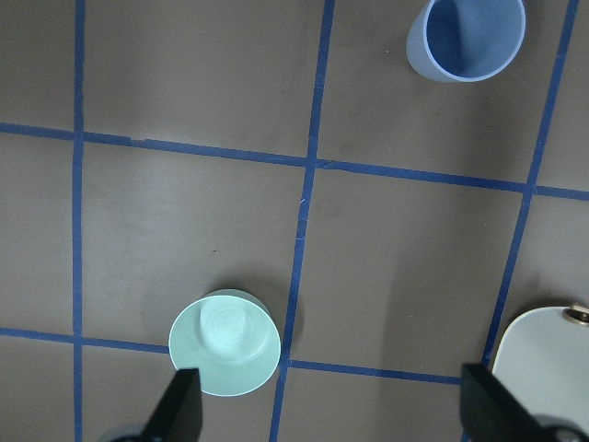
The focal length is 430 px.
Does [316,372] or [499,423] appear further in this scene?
[316,372]

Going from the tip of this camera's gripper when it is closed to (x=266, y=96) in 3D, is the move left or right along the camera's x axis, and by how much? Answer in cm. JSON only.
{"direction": "left", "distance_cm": 4.5}

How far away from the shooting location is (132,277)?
1.577 ft

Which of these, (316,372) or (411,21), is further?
(316,372)

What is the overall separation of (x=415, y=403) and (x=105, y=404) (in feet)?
1.245

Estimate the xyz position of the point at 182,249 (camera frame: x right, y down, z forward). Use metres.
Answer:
(-0.130, 0.034, 0.472)

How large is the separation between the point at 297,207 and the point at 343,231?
0.057 meters

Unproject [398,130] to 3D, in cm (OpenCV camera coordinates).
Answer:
(10.1, -9.1, 44.1)

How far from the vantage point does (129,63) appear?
1.400 feet

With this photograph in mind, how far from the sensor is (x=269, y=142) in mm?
444

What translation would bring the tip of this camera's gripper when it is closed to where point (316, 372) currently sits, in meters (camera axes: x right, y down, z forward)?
(0.008, 0.124, 0.349)

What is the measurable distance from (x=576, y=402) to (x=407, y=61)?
0.450 m

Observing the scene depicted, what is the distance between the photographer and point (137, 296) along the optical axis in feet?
1.594

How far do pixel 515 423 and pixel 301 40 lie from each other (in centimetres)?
38.9

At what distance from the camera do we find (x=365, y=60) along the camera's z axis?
1.395 feet

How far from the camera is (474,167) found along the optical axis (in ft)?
1.475

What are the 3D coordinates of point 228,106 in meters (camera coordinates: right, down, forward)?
(-0.073, -0.115, 0.436)

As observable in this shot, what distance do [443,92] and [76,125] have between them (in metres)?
0.379

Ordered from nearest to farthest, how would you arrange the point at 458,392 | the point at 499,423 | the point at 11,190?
the point at 499,423 → the point at 11,190 → the point at 458,392

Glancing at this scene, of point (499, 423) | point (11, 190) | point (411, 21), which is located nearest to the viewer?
point (499, 423)

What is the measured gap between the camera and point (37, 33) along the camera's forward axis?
0.420m

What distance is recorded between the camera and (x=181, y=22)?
41.7cm

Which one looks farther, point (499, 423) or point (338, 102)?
point (338, 102)

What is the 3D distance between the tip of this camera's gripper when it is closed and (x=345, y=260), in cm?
31.8

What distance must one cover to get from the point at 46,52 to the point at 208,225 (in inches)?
9.28

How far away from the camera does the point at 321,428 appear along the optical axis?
527 millimetres

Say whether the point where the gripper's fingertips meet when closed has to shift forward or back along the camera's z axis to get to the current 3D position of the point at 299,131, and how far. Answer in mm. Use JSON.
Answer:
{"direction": "forward", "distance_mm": 282}
